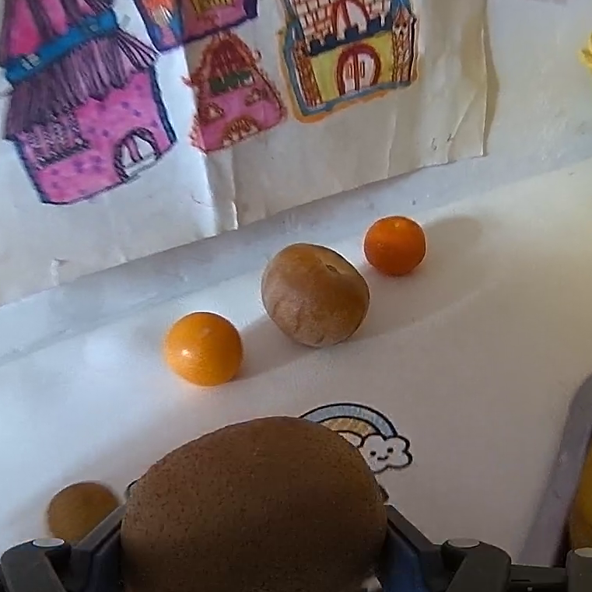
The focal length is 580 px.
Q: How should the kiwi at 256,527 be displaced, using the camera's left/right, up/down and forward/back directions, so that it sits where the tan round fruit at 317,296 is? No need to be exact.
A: right by 3 cm; up by 6 cm; forward by 15 cm
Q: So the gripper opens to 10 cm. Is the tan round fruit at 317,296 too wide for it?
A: no
